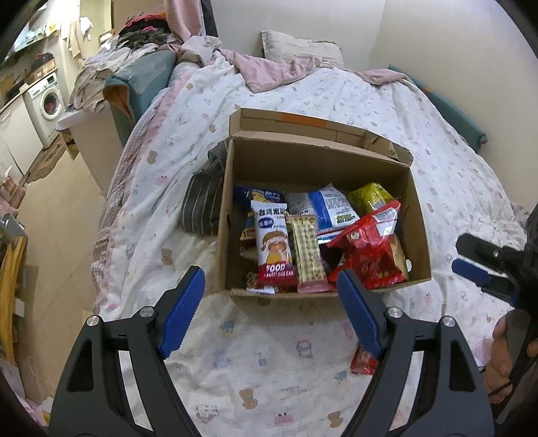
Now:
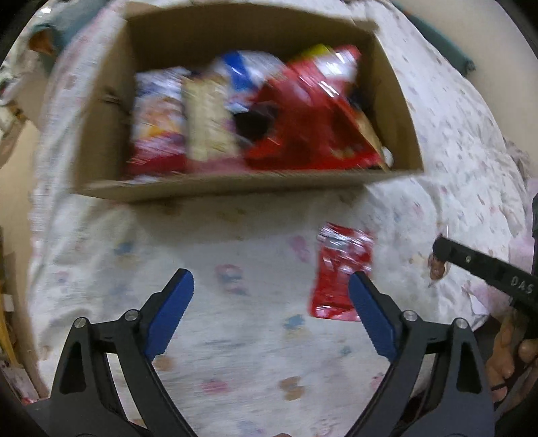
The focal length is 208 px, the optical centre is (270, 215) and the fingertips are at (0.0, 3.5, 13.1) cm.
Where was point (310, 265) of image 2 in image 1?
[354, 341]
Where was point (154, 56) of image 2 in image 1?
[247, 172]
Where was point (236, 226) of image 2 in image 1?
[309, 315]
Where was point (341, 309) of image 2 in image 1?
[370, 368]
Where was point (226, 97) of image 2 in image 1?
[315, 234]
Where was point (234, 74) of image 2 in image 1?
[318, 213]
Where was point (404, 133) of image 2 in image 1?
[421, 255]
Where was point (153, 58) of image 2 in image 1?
[246, 173]
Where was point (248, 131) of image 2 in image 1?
[327, 259]
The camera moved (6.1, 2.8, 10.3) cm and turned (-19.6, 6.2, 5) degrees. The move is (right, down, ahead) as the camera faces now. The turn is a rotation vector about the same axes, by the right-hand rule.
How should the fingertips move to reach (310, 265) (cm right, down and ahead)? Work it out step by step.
Match in image 1: (354, 341)
Lens distortion: too large to triangulate
Estimated depth ≈ 18.8 cm
Right of the camera ≈ 3.8 cm
Down from the camera ≈ 4.7 cm
Offset = (right, down, depth) − fingertips = (3.8, 4.7, 18.8) − (0.0, 3.5, 13.1) = (3.8, 1.2, 5.7) cm
Would the fingertips close on that exact spot? no
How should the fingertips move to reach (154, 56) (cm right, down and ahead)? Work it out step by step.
Match in image 1: (247, 172)
Lens distortion: too large to triangulate
Estimated depth ≈ 16.4 cm
Right of the camera ≈ -13.8 cm
Down from the camera ≈ -19.1 cm
Offset = (right, down, depth) − fingertips = (-13.8, -19.1, 16.4) − (0.0, 3.5, 13.1) = (-13.8, -22.6, 3.3) cm
Would the fingertips close on that exact spot? no
